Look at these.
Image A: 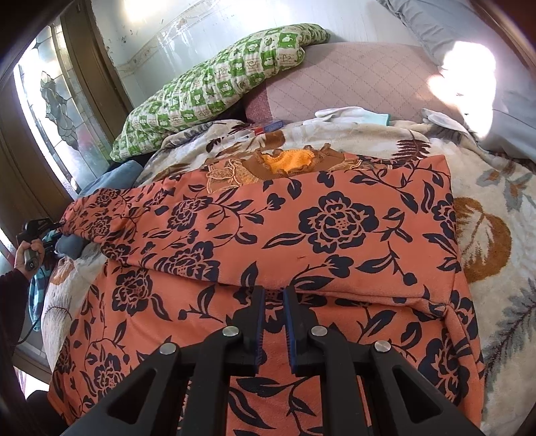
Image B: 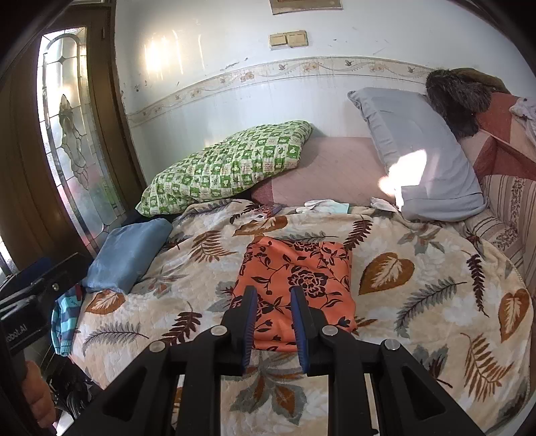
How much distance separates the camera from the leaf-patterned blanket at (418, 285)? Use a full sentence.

From the lens, the leaf-patterned blanket at (418, 285) is about 37.3 centimeters away.

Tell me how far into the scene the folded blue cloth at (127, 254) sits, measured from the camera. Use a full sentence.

The scene depth at the folded blue cloth at (127, 254) is 52.0 centimeters.

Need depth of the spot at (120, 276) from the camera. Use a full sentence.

The spot at (120, 276) sits 44.7 centimeters from the camera.

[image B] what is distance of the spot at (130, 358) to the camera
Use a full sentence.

The camera is separated from the spot at (130, 358) by 30.1 centimeters.

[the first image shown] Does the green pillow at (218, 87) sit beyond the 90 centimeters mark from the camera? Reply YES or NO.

NO

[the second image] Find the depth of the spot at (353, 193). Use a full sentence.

The camera sees the spot at (353, 193) at a depth of 64.9 centimeters.

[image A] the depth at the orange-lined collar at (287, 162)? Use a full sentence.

The camera is separated from the orange-lined collar at (287, 162) by 27.8 centimeters.

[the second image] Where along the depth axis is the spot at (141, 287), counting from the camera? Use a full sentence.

The distance between the lens and the spot at (141, 287) is 47.3 centimeters.

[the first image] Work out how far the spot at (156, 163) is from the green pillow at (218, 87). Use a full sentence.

In the real scene, the spot at (156, 163) and the green pillow at (218, 87) are separated by 26.5 centimeters, point to point.

